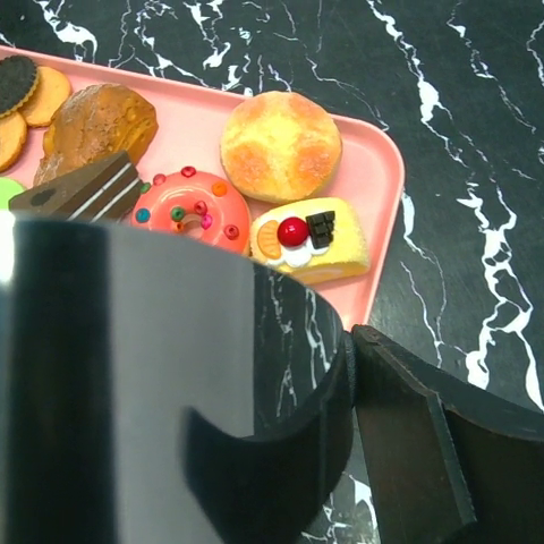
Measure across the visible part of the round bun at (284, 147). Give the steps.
Actual size ~ 6.5 cm
Edges: (221, 147), (341, 147)
Size in the image = 341 - 221 = 120 px
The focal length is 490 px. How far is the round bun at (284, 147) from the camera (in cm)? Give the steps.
Distance = focal length * actual size / size in the image = 490 * 6.5 / 120 = 26.5 cm
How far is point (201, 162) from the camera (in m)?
0.299
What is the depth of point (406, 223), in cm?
28.1
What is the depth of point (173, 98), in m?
0.310
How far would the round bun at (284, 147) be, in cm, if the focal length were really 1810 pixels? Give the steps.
Distance = focal length * actual size / size in the image = 1810 * 6.5 / 120 = 98.0 cm
